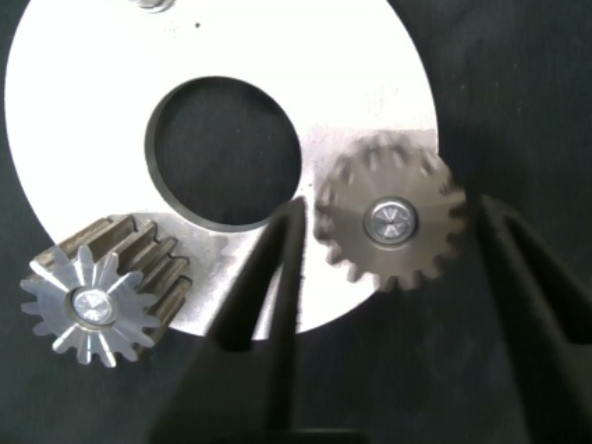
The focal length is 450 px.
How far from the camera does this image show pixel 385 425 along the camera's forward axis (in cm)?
18.6

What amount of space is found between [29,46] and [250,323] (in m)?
0.115

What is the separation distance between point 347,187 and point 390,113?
1.39 inches

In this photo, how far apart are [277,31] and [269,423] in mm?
109

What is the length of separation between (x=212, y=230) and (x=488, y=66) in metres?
0.105

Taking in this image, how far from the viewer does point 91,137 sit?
0.154 metres

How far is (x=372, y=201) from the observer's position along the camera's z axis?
11.7 centimetres

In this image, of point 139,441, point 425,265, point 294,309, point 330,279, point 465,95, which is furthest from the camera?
point 139,441

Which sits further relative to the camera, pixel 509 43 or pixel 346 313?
pixel 346 313

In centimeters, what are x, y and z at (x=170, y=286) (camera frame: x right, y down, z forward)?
(-4.1, 2.1, 15.5)

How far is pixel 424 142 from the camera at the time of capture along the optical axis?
13.9 cm

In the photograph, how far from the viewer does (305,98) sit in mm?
140

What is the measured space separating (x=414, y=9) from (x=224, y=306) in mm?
104

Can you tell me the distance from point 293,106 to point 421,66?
0.133 ft

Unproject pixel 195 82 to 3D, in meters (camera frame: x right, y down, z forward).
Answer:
(-0.031, -0.044, 0.149)

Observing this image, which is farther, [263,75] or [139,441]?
[139,441]

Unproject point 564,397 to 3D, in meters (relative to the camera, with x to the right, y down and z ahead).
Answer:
(0.042, 0.028, 0.065)

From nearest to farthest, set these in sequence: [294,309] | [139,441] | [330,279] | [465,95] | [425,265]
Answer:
[294,309] → [425,265] → [465,95] → [330,279] → [139,441]

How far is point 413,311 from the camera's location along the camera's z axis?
0.166 m

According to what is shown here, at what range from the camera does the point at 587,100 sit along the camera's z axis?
133mm

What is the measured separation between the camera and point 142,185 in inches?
6.18

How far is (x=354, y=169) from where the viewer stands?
4.60 inches
